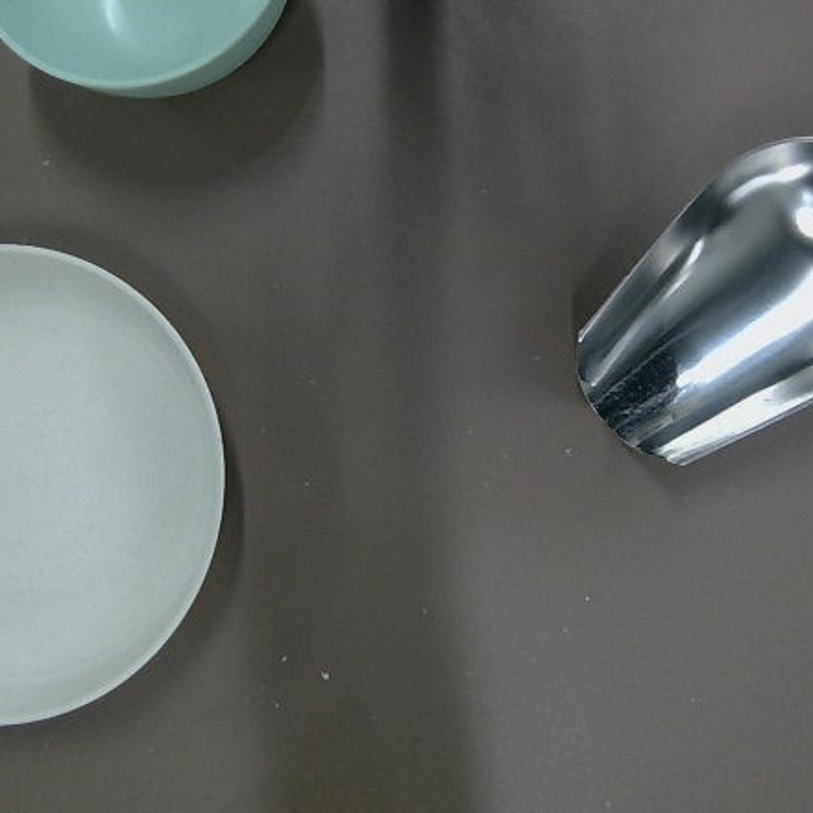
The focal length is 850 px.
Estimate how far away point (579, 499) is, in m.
0.369
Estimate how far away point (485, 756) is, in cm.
36.5
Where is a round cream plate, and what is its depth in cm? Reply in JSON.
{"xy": [56, 442], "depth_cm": 38.0}
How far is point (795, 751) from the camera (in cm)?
35.9
